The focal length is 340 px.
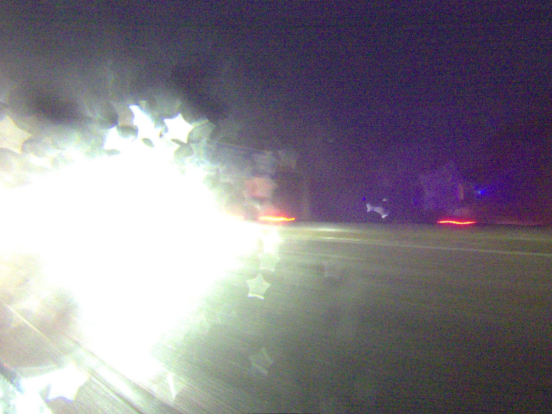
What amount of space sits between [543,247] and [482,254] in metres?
1.88

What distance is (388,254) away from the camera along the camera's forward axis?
10.8 meters

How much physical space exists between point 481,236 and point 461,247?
0.77 m

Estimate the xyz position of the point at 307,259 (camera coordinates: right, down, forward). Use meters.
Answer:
(0.94, 1.52, 10.28)

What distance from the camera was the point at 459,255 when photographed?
10.3m

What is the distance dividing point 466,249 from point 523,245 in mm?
1696

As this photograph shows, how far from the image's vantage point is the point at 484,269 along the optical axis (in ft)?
26.2

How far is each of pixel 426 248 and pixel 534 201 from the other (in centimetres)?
2796

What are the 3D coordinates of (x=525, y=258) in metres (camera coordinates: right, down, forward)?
(6.88, 1.38, 9.32)

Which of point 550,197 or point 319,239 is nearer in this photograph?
point 319,239

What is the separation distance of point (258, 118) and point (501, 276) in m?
7.18

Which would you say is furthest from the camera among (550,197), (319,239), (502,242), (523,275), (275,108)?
(550,197)

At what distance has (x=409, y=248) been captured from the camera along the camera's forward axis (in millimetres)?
12227

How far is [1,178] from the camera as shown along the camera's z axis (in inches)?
139

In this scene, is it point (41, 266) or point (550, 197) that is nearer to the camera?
point (41, 266)

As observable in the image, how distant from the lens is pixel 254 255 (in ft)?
36.8

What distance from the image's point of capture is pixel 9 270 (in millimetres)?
9144

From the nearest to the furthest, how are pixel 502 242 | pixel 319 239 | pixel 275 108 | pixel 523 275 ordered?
pixel 275 108 < pixel 523 275 < pixel 502 242 < pixel 319 239

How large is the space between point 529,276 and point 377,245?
21.4 ft

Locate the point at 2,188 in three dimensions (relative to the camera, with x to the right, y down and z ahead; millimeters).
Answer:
(-2707, -178, 3485)

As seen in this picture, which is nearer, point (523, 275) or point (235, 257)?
point (523, 275)

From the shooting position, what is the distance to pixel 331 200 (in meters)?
75.9

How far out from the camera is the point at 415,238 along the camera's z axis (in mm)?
13538
